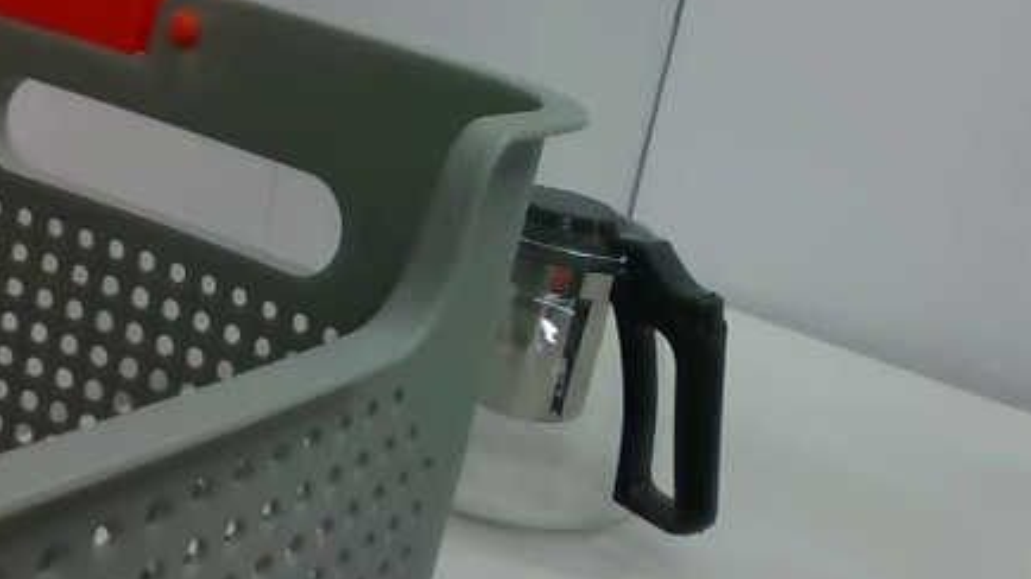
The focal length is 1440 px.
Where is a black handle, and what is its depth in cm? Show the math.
Position in the image: (654, 297)
Edges: (667, 242), (671, 532)
Span in the image = √((671 − 667)² + (532 − 242)²) = 290 px
Physical span ≈ 10.9 cm
Distance = focal length × physical span ÷ span in the image = 1440 × 10.9 ÷ 290 = 54.1 cm
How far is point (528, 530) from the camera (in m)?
0.563
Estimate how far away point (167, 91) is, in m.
0.373
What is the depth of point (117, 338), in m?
0.391
